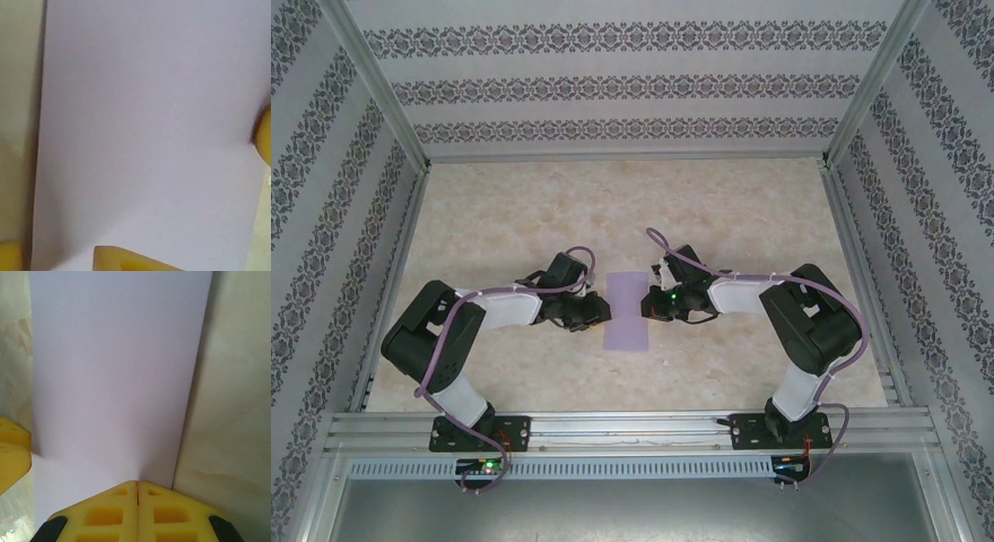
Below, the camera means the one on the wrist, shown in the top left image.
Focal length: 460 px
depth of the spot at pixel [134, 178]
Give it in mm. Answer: Its depth is about 113mm.
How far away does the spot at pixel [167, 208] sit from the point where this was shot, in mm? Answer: 129mm from the camera.
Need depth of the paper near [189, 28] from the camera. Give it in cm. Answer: Around 10.7cm.
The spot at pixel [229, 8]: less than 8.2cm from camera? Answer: no
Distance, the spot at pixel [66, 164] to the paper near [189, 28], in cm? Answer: Just about 4.3cm.
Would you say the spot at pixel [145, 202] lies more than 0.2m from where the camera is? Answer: no
